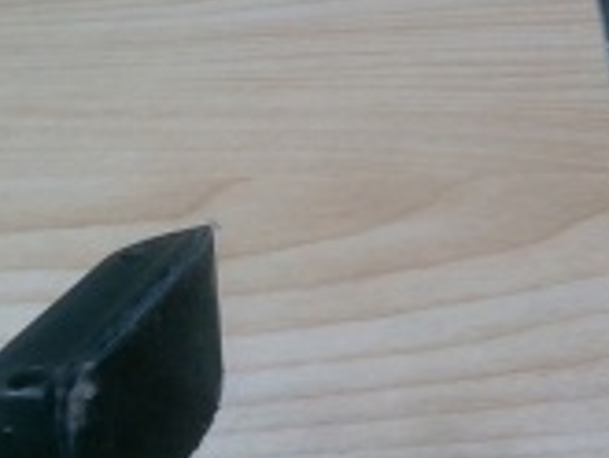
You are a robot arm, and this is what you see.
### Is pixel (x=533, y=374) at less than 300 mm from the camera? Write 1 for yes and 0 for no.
1

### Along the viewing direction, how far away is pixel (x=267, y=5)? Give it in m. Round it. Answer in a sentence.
The camera is separated from pixel (x=267, y=5) by 0.25 m.

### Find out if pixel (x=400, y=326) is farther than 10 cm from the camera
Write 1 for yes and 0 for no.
1

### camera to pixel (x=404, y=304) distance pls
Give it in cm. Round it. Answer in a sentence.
Pixel (x=404, y=304) sits 16 cm from the camera.

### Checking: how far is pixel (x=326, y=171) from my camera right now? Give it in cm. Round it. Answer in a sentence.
Pixel (x=326, y=171) has a depth from the camera of 19 cm.

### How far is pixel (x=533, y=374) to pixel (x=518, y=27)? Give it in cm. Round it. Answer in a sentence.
distance from pixel (x=533, y=374) to pixel (x=518, y=27) is roughly 12 cm

